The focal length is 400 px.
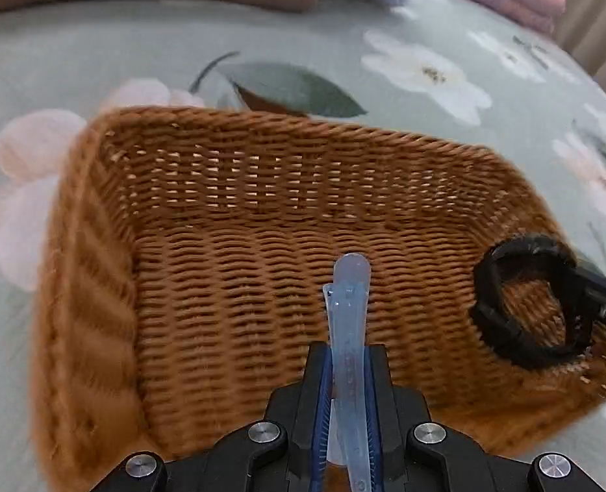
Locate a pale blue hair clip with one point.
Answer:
(350,306)

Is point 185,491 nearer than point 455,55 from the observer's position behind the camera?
Yes

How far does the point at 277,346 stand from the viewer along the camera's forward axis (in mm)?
183

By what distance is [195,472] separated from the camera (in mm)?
71

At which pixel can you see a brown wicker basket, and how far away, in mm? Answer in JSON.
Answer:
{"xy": [256, 169], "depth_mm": 212}

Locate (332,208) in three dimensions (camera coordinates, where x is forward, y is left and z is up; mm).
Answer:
(239, -17, 22)

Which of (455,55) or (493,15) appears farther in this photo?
(493,15)

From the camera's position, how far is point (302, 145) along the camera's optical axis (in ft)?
0.70

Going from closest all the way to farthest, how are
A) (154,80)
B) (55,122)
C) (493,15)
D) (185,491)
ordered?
(185,491) → (55,122) → (154,80) → (493,15)

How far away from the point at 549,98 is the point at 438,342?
643 mm

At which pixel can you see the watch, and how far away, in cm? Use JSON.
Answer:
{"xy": [522, 306], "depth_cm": 23.2}

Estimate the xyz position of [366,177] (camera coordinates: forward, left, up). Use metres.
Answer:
(0.235, -0.037, 0.041)

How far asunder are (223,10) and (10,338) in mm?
421

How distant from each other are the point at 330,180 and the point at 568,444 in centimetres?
23.4

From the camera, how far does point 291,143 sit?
0.688 ft

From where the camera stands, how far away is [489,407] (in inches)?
7.24

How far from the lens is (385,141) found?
0.739ft

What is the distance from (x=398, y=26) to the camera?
21.85 inches

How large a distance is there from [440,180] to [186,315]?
0.18m

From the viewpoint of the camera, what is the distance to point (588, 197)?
409mm
